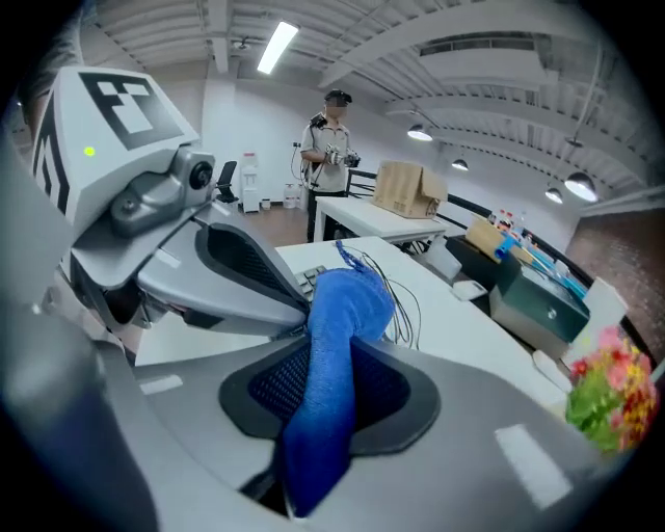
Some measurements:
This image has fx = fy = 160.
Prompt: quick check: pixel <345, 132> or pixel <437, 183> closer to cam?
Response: pixel <437, 183>

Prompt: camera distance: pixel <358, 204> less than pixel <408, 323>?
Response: no

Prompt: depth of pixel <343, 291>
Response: about 4.6 in

